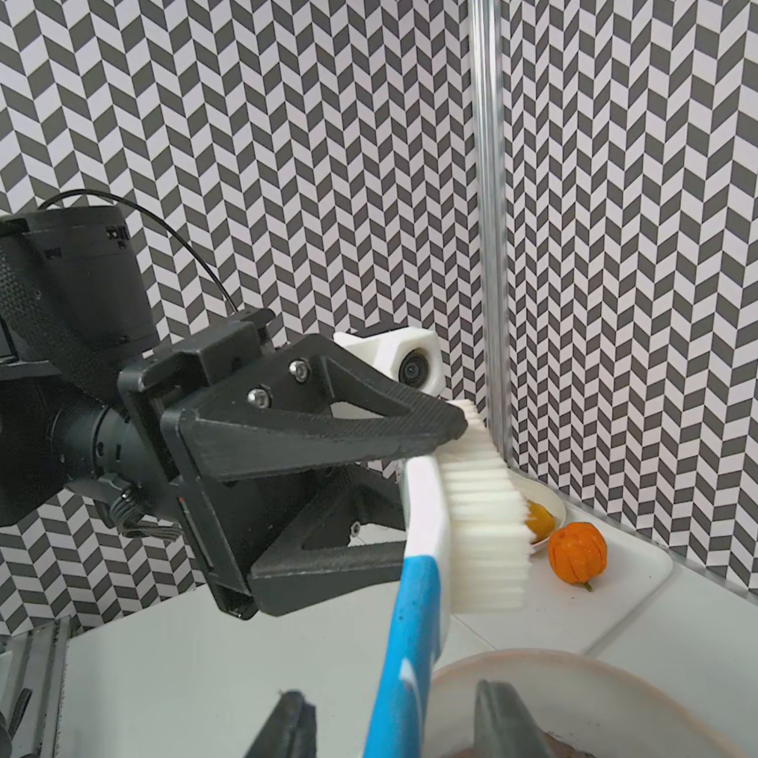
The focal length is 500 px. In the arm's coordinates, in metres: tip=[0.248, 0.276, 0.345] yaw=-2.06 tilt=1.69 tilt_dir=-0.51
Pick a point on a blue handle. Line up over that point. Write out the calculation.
Blue handle: pixel (405, 692)
Spot straight below the gripper: (389, 702)
Error right in the picture ≈ 0.003 m
Error up in the picture ≈ -0.008 m, after correcting for the viewing angle (in raw pixels, the point is above the landing spot)
Picture right, in the arm's axes = (cos(yaw), sin(yaw)) = (cos(-2.06), sin(-2.06)) = (-0.470, -0.883)
Picture up, in the arm's axes = (-sin(yaw), cos(yaw)) = (0.883, -0.470)
Move = error right · picture right + error up · picture up = 0.003 · (-0.470, -0.883) + (-0.008) · (0.883, -0.470) = (-0.008, 0.001) m
Target = tip + move = (0.248, 0.276) + (-0.008, 0.001) = (0.240, 0.277) m
Distance to move = √((-0.008)² + 0.001²) = 0.008 m
Lined up before the move (within 0.02 m)? 0.008 < 0.02, so yes
